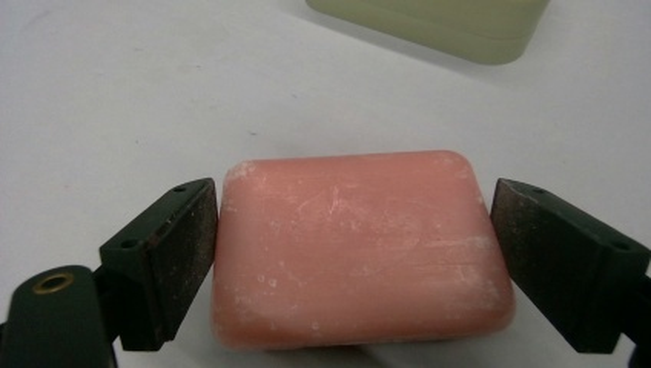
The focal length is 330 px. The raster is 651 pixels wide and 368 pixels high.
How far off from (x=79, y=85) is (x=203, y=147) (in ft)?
0.26

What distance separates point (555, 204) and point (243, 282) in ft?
0.24

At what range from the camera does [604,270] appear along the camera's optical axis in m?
0.06

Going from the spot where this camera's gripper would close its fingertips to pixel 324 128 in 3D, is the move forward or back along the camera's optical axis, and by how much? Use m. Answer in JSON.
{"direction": "forward", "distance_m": 0.031}

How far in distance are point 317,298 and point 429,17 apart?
0.14 metres

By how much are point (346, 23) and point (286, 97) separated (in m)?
0.06

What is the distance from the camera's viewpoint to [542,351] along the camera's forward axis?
0.325ft

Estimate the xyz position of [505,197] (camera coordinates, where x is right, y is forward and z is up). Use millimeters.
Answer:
(46, 85, -3)

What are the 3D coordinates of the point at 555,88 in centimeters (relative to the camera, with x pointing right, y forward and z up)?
(10.6, 15.2, 4.4)

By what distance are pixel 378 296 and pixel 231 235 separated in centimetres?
3.7

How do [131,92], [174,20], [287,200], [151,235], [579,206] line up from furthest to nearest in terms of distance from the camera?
[174,20]
[131,92]
[579,206]
[287,200]
[151,235]

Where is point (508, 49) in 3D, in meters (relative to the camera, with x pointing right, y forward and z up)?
(0.085, 0.154, 0.062)

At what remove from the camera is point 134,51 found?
172 mm

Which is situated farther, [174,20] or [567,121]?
[174,20]

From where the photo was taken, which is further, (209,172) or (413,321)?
(209,172)

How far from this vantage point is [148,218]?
0.230 ft

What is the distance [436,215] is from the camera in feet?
0.27

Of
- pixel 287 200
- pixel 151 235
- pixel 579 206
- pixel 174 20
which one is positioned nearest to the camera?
pixel 151 235

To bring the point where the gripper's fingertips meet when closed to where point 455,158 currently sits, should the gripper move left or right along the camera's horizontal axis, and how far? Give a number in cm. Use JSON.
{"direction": "right", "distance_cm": 2.6}

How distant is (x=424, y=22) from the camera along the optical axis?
158 millimetres

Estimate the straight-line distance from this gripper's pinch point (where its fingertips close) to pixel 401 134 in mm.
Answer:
46

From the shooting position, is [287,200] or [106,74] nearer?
[287,200]

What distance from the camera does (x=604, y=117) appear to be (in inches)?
5.63

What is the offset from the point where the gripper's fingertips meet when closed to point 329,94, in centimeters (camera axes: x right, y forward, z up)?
(-0.7, 4.1, 4.8)

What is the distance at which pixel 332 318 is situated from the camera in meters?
0.07

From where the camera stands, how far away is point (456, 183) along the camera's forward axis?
0.280ft
